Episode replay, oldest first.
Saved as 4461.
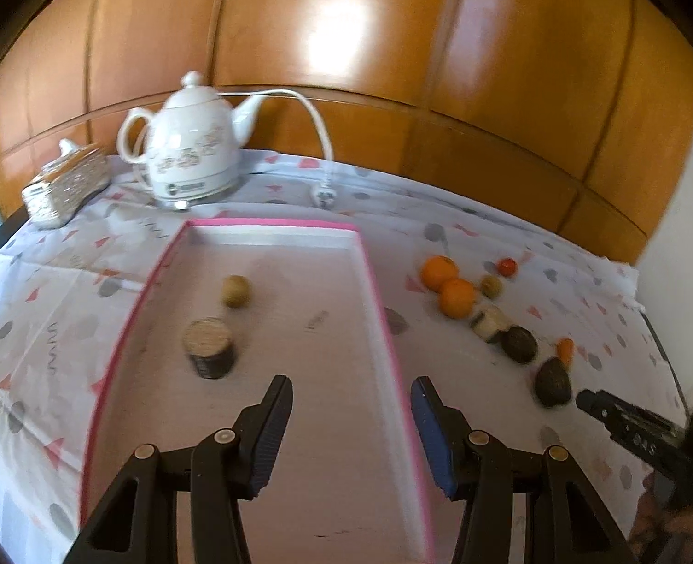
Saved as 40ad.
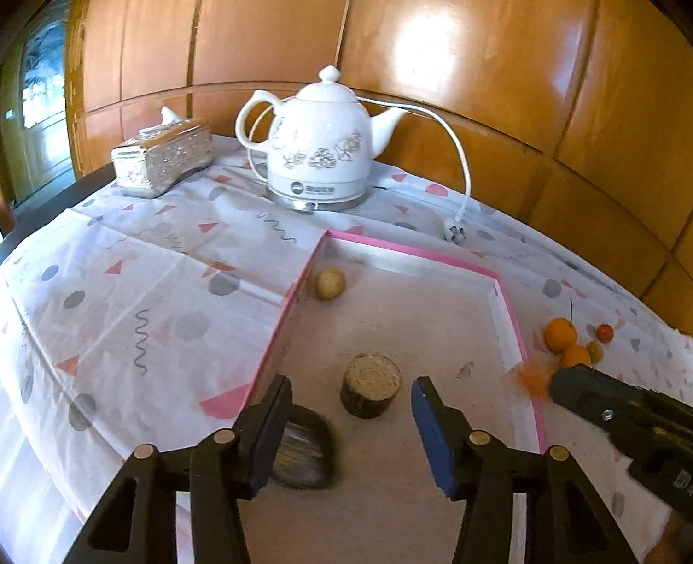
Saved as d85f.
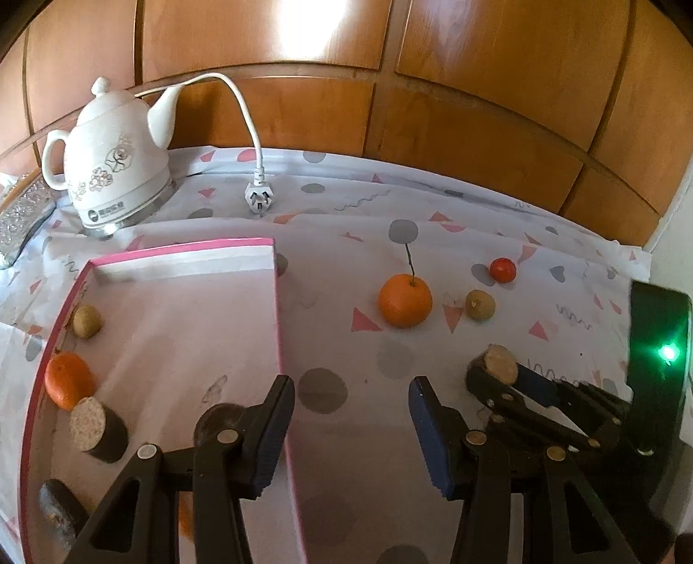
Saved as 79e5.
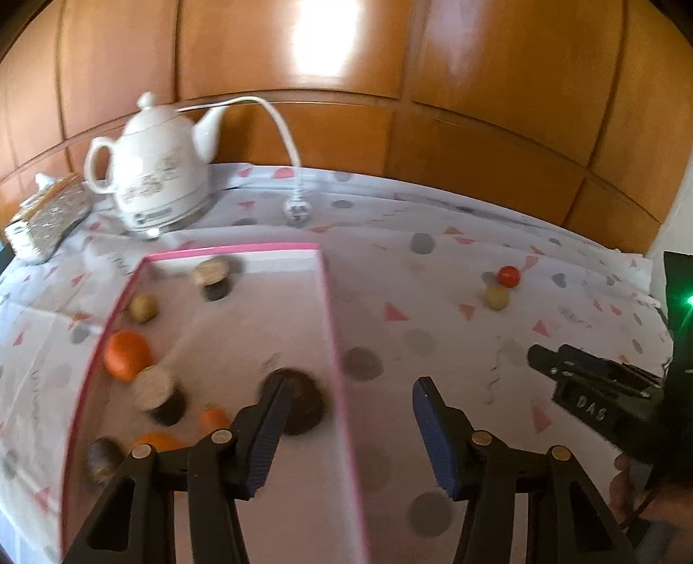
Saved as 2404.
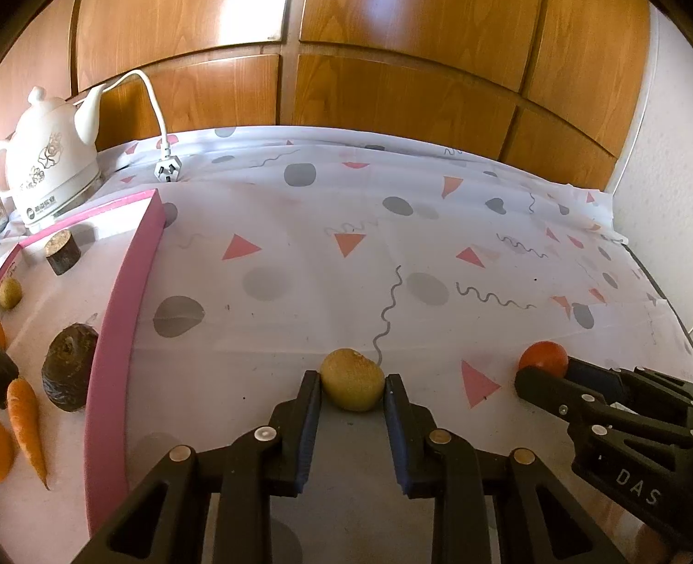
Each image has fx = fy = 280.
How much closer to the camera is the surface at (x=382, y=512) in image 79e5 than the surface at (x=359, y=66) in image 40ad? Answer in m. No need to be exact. 0.26 m
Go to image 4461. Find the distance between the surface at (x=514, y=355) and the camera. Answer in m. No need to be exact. 0.23 m
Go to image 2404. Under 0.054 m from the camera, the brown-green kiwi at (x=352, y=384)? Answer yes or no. no
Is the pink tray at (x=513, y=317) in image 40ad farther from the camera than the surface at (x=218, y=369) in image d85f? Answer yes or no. yes
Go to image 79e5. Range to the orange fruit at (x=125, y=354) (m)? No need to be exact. 0.15 m
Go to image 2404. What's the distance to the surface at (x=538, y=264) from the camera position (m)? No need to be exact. 0.24 m
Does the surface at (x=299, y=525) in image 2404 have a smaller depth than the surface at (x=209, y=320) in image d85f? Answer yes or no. yes
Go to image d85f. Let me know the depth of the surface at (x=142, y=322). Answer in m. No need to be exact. 0.17 m
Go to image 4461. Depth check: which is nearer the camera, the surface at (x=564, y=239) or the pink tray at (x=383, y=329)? the pink tray at (x=383, y=329)
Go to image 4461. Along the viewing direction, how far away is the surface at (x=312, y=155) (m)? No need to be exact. 0.47 m
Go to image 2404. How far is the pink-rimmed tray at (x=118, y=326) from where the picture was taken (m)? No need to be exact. 0.10 m
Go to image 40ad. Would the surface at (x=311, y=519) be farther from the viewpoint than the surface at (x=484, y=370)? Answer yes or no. no
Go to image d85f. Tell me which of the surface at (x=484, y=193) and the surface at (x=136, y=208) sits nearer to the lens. the surface at (x=136, y=208)
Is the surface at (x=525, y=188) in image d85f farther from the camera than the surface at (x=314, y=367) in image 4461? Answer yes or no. yes
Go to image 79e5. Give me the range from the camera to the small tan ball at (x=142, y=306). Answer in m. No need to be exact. 0.20 m
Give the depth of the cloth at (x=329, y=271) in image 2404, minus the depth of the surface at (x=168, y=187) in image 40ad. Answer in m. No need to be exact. -0.21 m
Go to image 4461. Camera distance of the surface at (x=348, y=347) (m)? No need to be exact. 0.21 m
